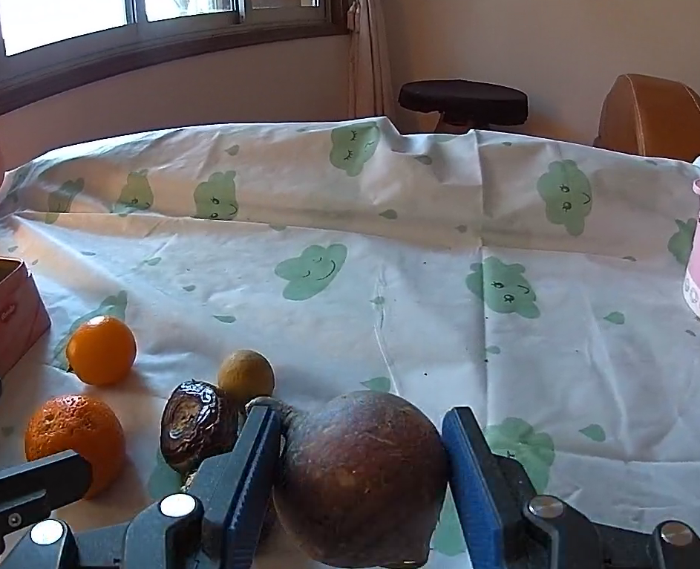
(1) Now determine: the point at (114,439) or the big brown round fruit located at (359,479), which is farther from the camera?
(A) the point at (114,439) (B) the big brown round fruit located at (359,479)
Solution: (A) the point at (114,439)
(2) How far into the scene is the point at (361,362), counting from the camera?
(A) 7.3 cm (B) 4.1 cm (C) 12.8 cm (D) 22.5 cm
Solution: (D) 22.5 cm
(3) the point at (618,304) vs the point at (232,266), which is further away
(A) the point at (232,266) (B) the point at (618,304)
Solution: (A) the point at (232,266)
(4) Determine whether the point at (696,398) or the point at (298,76) is closer to the camera.
(A) the point at (298,76) (B) the point at (696,398)
Solution: (B) the point at (696,398)
